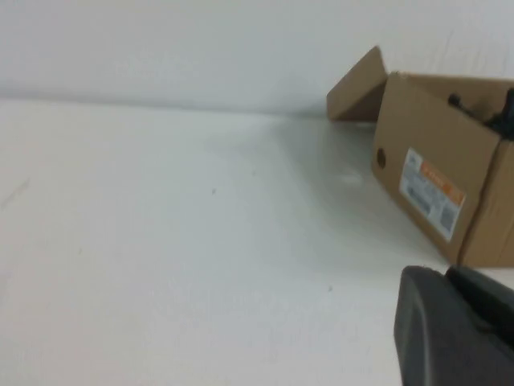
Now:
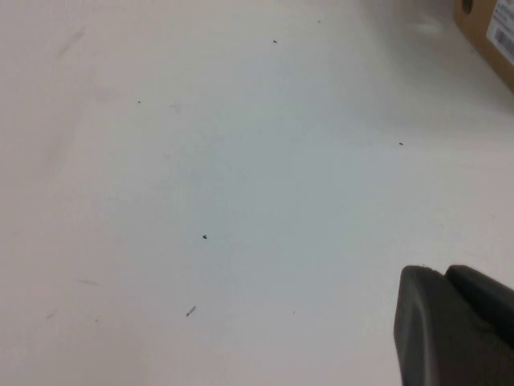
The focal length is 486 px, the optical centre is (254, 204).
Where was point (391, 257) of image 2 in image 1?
out of view
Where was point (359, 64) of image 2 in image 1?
[290, 213]
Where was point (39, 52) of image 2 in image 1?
out of view
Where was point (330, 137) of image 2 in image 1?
[265, 285]
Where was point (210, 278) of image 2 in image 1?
out of view
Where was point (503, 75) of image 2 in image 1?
[417, 224]
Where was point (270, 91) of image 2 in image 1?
[209, 240]
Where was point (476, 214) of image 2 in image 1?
hidden
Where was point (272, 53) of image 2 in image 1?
[212, 203]
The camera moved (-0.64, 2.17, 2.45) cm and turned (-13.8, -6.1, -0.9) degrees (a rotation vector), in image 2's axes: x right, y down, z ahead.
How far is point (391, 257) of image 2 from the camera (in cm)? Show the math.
In image 1: out of view, so can't triangulate
Estimated depth ≈ 28.3 cm
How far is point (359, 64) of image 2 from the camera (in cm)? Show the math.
In image 1: (290, 213)
Lens distortion: small
With the camera's turn undone = (290, 213) rotated by (13.8, 6.1, 0.9) degrees = (345, 94)
Parallax in y = 94 - 64 = 30 px
Pixels from centre = 94 - 204 = -110 px
Depth = (focal length × move down - pixels from centre × move ahead) / parallax = (486 × 2.17 - (-110) × 2.45) / 30 = (1054.62 - (-269.5)) / 30 = 1324.12 / 30 = 44.1 cm
